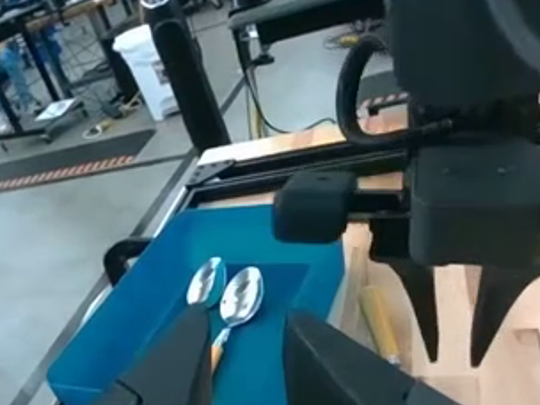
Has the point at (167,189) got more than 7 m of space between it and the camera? no
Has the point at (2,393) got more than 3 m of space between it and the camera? no
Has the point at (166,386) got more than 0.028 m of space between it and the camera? yes
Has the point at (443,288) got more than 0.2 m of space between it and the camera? yes
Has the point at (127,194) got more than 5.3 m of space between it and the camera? no
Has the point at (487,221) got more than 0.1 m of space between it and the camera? yes
